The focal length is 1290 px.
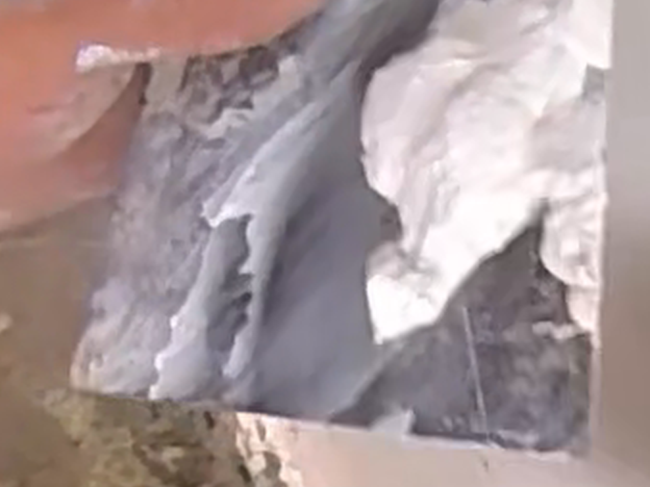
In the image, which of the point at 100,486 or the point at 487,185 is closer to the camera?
the point at 487,185

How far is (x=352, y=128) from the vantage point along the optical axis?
0.686 ft

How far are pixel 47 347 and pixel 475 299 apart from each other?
50.2 cm

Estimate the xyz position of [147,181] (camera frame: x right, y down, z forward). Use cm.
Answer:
(-3.3, -1.1, 23.5)

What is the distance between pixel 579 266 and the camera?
0.17 m

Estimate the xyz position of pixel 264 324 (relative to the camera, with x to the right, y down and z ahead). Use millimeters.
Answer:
(-10, 13, 204)

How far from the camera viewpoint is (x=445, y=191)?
180 mm

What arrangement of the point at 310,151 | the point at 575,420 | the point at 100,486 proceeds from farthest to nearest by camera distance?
1. the point at 100,486
2. the point at 310,151
3. the point at 575,420

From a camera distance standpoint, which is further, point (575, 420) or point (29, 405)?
point (29, 405)

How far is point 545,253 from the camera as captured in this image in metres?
0.17

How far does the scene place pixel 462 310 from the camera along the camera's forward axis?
18.1cm

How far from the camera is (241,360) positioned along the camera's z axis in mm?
203

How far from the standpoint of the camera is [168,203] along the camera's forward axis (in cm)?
22.9

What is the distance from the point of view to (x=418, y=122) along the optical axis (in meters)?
0.18

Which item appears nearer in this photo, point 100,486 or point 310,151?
point 310,151

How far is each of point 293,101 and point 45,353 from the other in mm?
459

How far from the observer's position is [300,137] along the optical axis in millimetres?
216

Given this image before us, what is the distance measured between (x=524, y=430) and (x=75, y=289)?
1.774ft

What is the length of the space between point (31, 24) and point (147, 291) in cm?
5.1

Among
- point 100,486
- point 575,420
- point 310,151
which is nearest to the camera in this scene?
point 575,420

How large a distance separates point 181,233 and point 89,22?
0.04 m

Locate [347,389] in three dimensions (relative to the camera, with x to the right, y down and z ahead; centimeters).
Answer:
(0.3, 2.1, 18.7)
